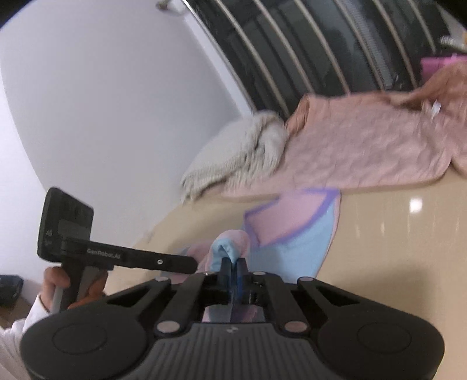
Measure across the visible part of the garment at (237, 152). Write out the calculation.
Real size: about 32.5 cm
Opposite edges: (184, 173), (288, 134)
Size in pixels = sqrt((288 - 184)^2 + (173 - 134)^2) = 111 px
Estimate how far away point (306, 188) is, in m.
0.341
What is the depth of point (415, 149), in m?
0.250
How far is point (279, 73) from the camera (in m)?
0.719
